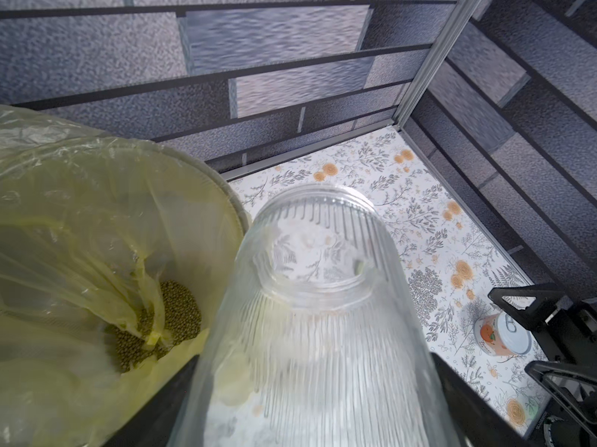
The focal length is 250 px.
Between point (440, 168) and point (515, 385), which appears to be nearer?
point (515, 385)

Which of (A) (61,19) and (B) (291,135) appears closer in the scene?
(A) (61,19)

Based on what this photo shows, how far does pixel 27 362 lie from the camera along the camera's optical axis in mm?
199

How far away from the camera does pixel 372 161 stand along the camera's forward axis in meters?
0.697

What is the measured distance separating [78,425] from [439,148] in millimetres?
914

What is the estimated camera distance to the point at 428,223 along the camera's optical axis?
0.633m

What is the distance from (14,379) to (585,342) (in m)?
0.514

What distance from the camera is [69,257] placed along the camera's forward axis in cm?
28.4

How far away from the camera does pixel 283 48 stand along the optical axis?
450 mm

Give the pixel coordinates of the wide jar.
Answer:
(318,309)

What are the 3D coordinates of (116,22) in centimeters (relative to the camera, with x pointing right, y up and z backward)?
(-21.6, 22.5, -31.1)

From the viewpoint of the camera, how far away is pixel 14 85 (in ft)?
1.015

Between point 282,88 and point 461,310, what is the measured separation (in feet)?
1.941

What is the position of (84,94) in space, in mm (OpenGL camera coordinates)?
(-286, 162, -351)

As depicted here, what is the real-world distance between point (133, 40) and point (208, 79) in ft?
0.365

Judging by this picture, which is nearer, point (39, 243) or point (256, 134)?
point (39, 243)

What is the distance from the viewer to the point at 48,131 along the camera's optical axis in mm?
230

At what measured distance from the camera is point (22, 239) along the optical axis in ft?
0.779
